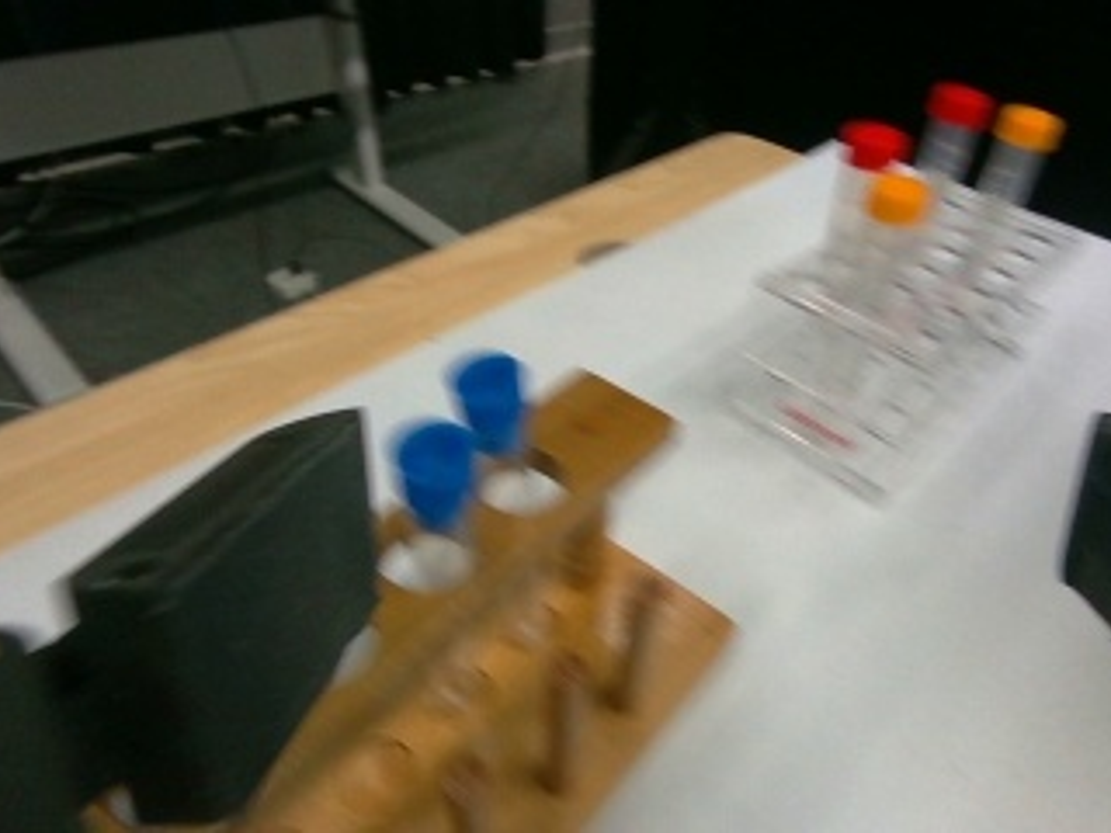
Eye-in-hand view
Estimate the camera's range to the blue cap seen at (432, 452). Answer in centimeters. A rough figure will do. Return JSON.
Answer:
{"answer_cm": 15}
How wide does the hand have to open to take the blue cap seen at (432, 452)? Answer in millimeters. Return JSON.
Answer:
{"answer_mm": 14}
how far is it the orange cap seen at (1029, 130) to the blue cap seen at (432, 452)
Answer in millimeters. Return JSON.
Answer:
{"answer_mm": 307}
